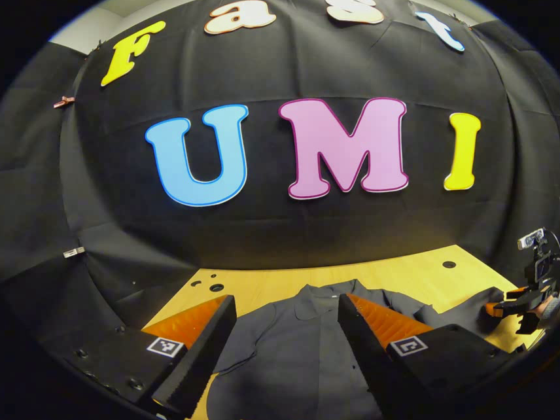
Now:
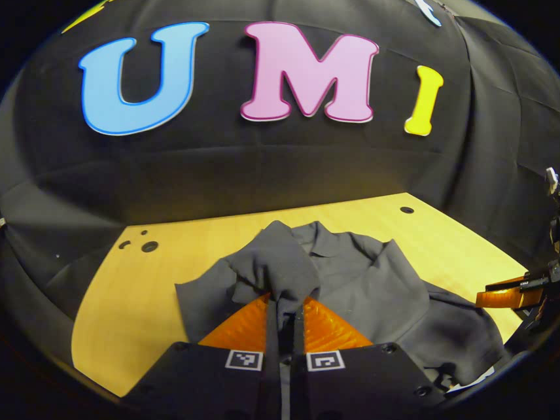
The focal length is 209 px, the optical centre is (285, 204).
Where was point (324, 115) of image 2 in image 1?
[360, 188]
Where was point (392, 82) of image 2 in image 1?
[424, 140]
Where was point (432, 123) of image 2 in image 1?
[475, 174]
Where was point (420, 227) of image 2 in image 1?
[458, 282]
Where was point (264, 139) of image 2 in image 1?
[310, 212]
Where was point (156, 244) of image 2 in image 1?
[222, 286]
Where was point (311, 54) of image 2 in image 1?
[341, 130]
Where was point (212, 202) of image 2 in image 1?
[271, 258]
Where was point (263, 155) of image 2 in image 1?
[312, 223]
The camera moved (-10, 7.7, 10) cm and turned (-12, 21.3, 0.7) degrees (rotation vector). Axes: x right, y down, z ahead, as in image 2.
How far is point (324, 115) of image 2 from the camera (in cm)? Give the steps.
In image 1: (360, 188)
Lens distortion: too large to triangulate
Depth by eye ≈ 47.9 cm
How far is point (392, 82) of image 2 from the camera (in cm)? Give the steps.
In image 1: (424, 140)
Lens distortion: too large to triangulate
Depth by eye ≈ 45.4 cm
